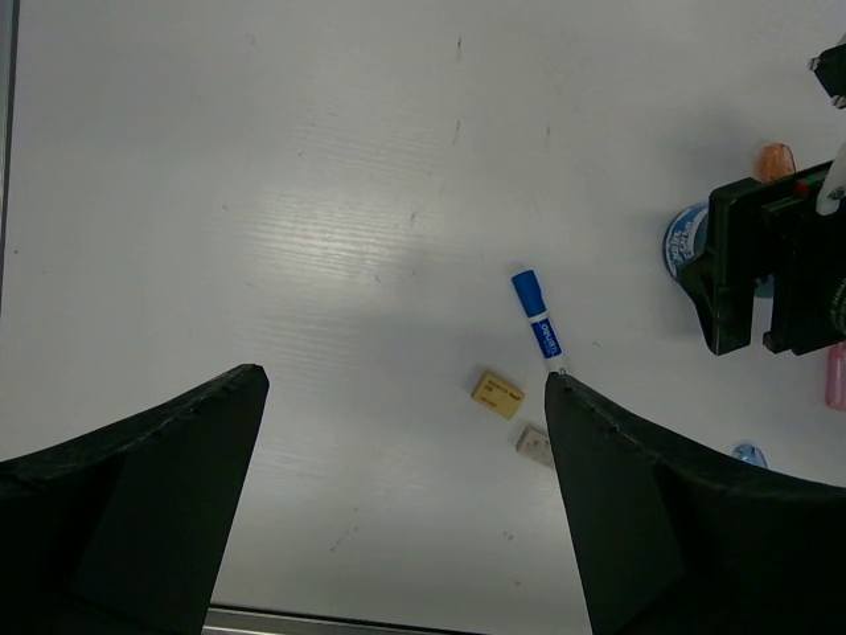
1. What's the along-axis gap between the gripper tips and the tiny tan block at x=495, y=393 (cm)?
11.6 cm
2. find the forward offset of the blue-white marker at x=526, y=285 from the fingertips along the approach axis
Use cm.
17.1 cm
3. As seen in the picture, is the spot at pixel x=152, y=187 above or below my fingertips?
above
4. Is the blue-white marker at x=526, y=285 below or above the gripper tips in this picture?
above
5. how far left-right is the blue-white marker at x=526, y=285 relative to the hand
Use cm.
7.7 cm to the right
